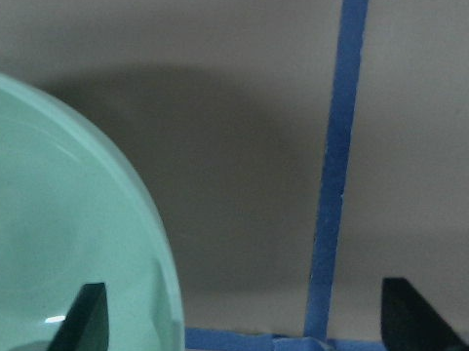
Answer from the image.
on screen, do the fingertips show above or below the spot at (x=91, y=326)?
above
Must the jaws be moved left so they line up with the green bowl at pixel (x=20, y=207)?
yes
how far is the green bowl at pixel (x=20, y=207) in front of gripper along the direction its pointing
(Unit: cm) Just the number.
2.4
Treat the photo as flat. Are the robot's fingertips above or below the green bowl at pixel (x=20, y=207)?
below
